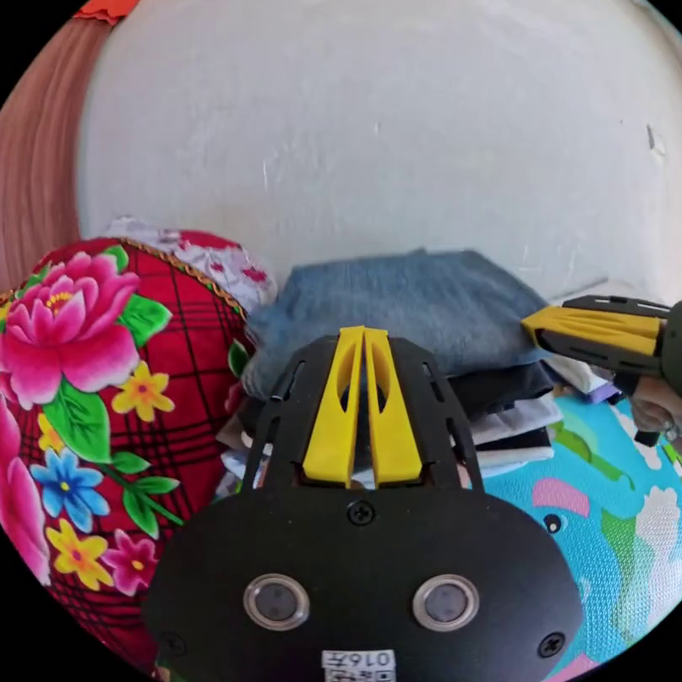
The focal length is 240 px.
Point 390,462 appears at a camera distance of 2.5 in.
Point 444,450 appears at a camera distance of 2.5 in.
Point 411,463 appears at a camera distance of 2.5 in.
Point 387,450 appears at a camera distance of 2.7 in.
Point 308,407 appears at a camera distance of 3.2 in.
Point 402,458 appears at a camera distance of 2.6 in.
